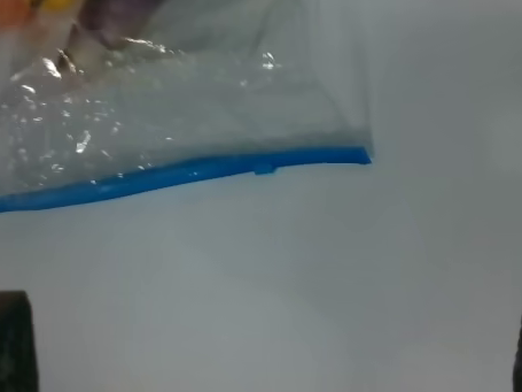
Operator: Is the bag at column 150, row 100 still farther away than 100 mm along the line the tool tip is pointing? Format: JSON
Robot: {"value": true}
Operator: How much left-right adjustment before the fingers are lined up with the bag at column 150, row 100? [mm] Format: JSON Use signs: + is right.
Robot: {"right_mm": -50}
